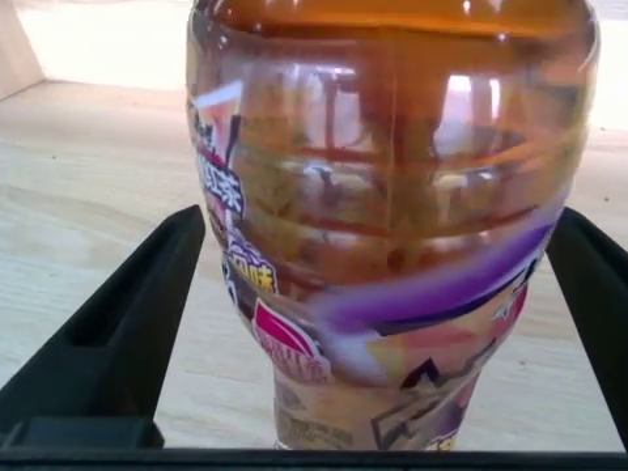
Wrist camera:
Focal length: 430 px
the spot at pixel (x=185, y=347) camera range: 24 centimetres.
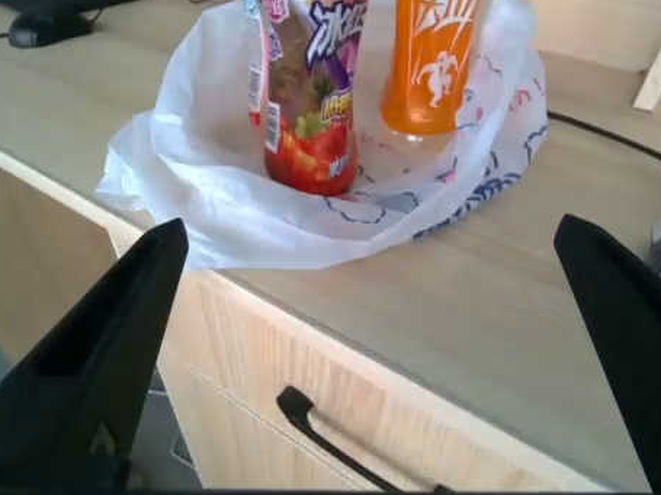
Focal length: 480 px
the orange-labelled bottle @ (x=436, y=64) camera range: 35 centimetres.
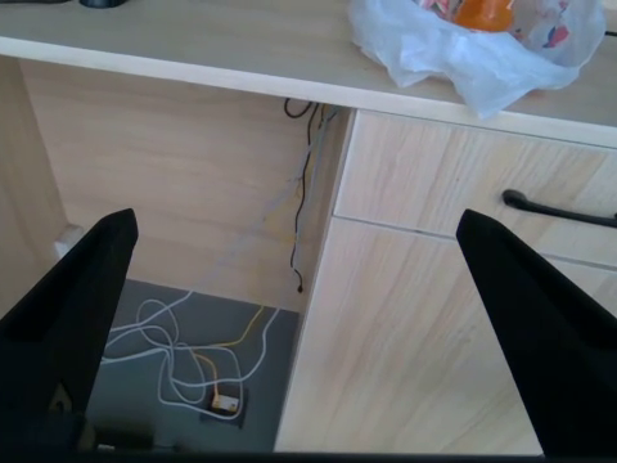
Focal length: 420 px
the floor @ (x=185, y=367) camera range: 122 centimetres.
